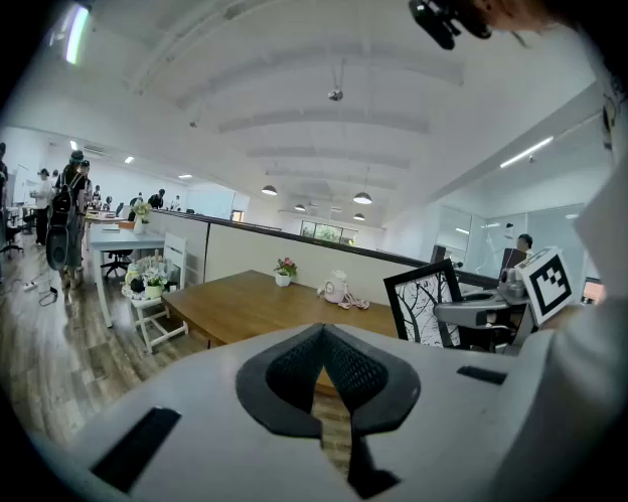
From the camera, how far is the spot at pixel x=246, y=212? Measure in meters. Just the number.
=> 5.120
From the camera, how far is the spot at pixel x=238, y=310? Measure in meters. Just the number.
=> 0.498
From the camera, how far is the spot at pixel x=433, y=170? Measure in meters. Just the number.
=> 2.181
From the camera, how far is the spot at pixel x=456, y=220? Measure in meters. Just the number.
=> 2.600
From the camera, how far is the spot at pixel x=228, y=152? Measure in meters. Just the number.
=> 3.890
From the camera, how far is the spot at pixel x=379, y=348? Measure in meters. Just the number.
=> 0.069
